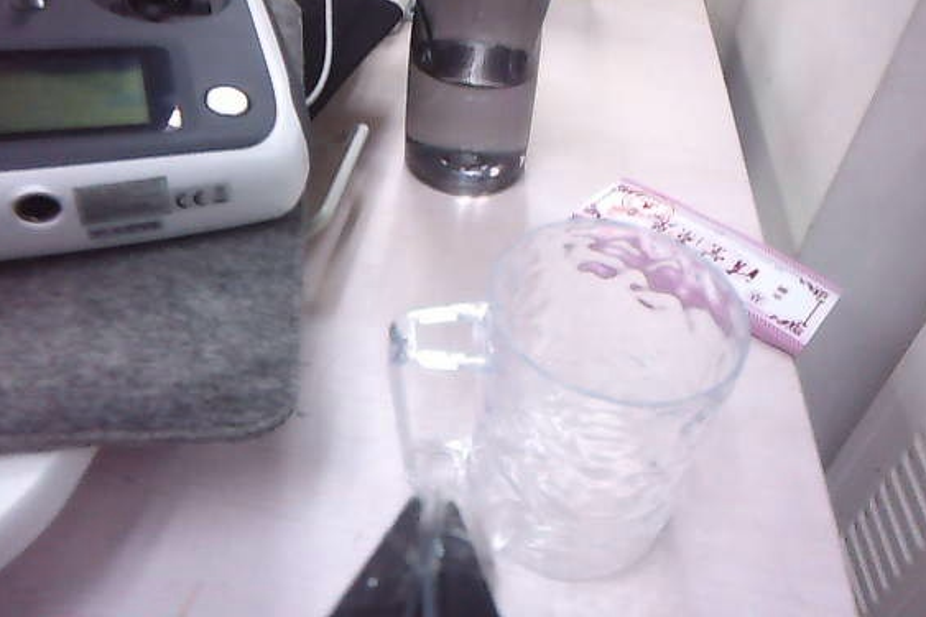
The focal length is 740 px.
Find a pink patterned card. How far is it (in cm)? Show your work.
Position in the image: (773, 280)
Edge pixels: (608, 187), (818, 326)
Apparent size = √((818 − 608)² + (326 − 187)²) = 252 px
Actual size ≈ 13.1 cm
Depth = focal length × actual size ÷ apparent size = 740 × 13.1 ÷ 252 = 38.5 cm
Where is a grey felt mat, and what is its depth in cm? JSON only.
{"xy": [140, 338], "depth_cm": 22.5}
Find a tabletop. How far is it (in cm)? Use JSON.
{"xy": [617, 107], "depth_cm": 50.9}
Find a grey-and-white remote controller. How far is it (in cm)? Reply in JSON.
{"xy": [107, 91], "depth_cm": 25.0}
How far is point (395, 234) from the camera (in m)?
0.382
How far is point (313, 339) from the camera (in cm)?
32.2
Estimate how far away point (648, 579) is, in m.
0.254
